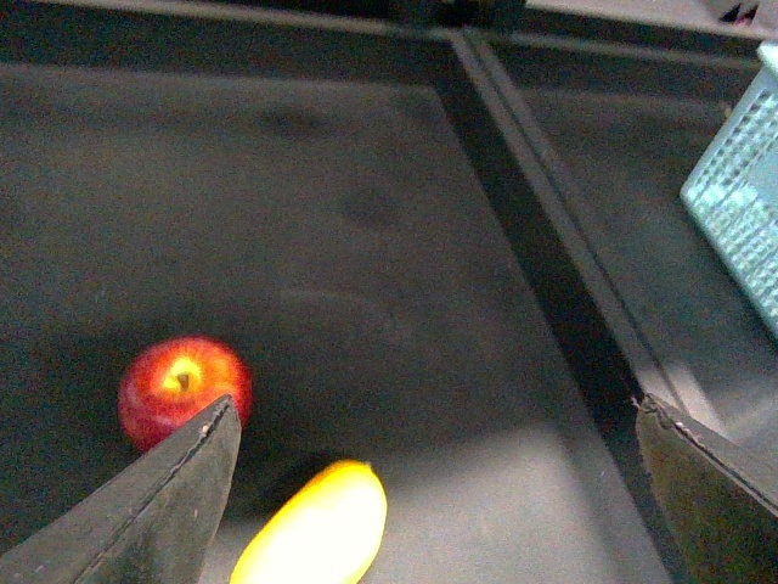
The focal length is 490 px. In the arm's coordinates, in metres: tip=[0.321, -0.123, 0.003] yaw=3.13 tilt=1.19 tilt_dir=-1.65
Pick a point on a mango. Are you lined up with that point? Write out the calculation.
Mango: pixel (314, 529)
Going straight down, the gripper lands at: (328, 568)
Gap right in the picture ~ -0.010 m
Gap up in the picture ~ 0.019 m
Picture right, in the arm's axes = (cos(yaw), sin(yaw)) = (cos(3.13), sin(3.13)) = (-1.000, 0.012)
Picture up, in the arm's axes = (-sin(yaw), cos(yaw)) = (-0.012, -1.000)
Move = gap right * picture right + gap up * picture up = -0.010 * (-1.000, 0.012) + 0.019 * (-0.012, -1.000) = (0.010, -0.019) m
Goal = tip + move = (0.321, -0.123) + (0.010, -0.019) = (0.331, -0.142) m
Distance to move = sqrt(0.010**2 + (-0.019)**2) = 0.021 m
Lined up (within 0.02 m)? 0.021 >= 0.02, so no
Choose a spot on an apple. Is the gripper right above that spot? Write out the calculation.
Apple: pixel (184, 387)
Going straight down, the gripper lands at: (328, 568)
Gap right in the picture ~ -0.094 m
Gap up in the picture ~ 0.084 m
Picture right, in the arm's axes = (cos(yaw), sin(yaw)) = (cos(3.13), sin(3.13)) = (-1.000, 0.012)
Picture up, in the arm's axes = (-sin(yaw), cos(yaw)) = (-0.012, -1.000)
Move = gap right * picture right + gap up * picture up = -0.094 * (-1.000, 0.012) + 0.084 * (-0.012, -1.000) = (0.093, -0.085) m
Goal = tip + move = (0.321, -0.123) + (0.093, -0.085) = (0.414, -0.208) m
Distance to move = sqrt(0.093**2 + (-0.085)**2) = 0.126 m
Lined up (within 0.02 m)? 0.126 >= 0.02, so no
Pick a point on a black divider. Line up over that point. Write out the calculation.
Black divider: pixel (546, 269)
Going straight down, the gripper lands at: (328, 568)
Gap right in the picture ~ 0.185 m
Gap up in the picture ~ 0.260 m
Picture right, in the arm's axes = (cos(yaw), sin(yaw)) = (cos(3.13), sin(3.13)) = (-1.000, 0.012)
Picture up, in the arm's axes = (-sin(yaw), cos(yaw)) = (-0.012, -1.000)
Move = gap right * picture right + gap up * picture up = 0.185 * (-1.000, 0.012) + 0.260 * (-0.012, -1.000) = (-0.188, -0.258) m
Goal = tip + move = (0.321, -0.123) + (-0.188, -0.258) = (0.133, -0.381) m
Distance to move = sqrt((-0.188)**2 + (-0.258)**2) = 0.319 m
Already lined up (within 0.02 m)? 0.319 >= 0.02, so no
